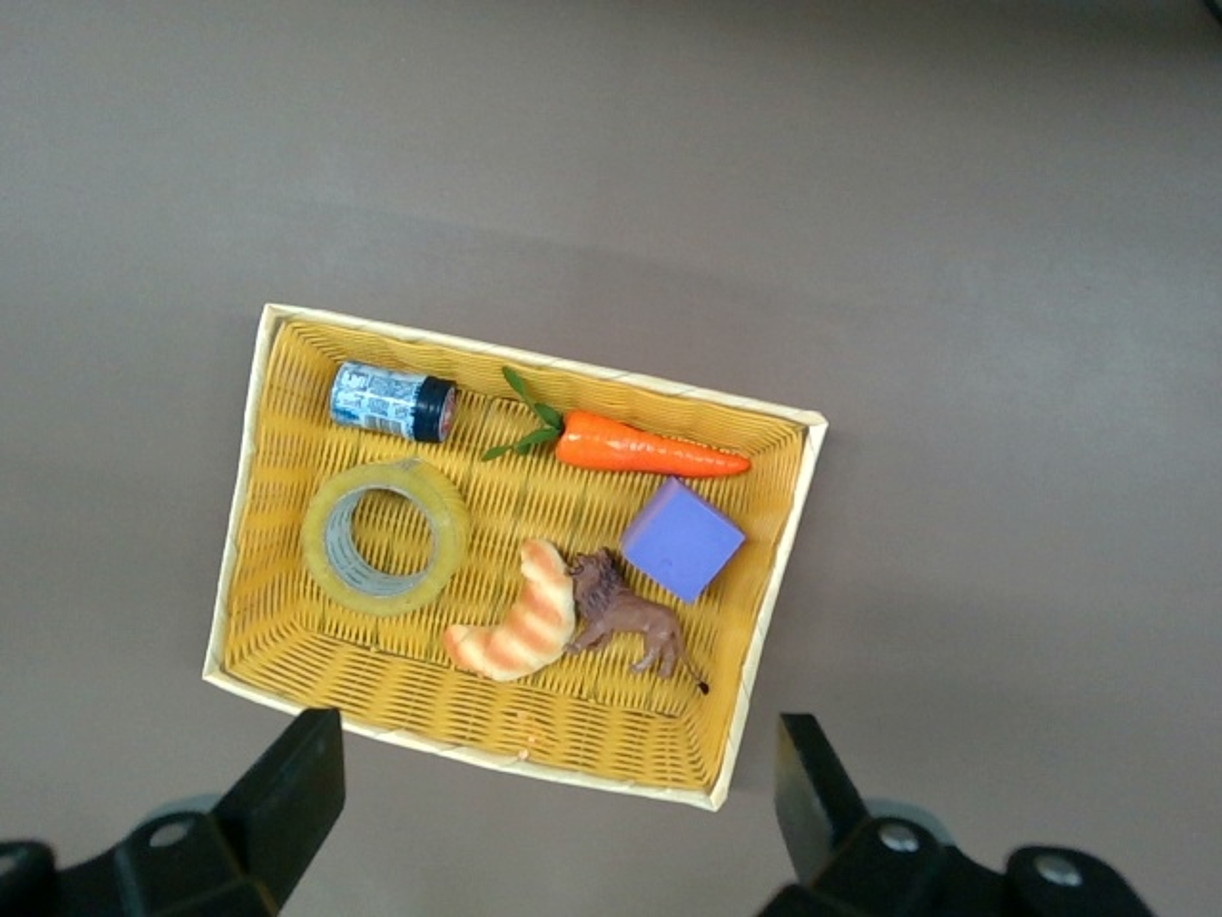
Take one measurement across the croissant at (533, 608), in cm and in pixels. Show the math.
Real span: about 10.2 cm
Opposite edges: (478, 673), (566, 571)
Span in pixels = sqrt((566 - 478)^2 + (673 - 571)^2) = 135 px
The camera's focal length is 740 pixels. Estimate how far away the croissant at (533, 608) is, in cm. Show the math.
Distance from the camera = focal length * real span / span in pixels = 740 * 10.2 / 135 = 55.9 cm
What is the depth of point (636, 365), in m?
0.557
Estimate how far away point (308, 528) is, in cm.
52.5
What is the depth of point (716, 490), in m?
0.565
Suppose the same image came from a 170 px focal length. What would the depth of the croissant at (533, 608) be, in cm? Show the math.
Distance from the camera = focal length * real span / span in pixels = 170 * 10.2 / 135 = 12.8 cm
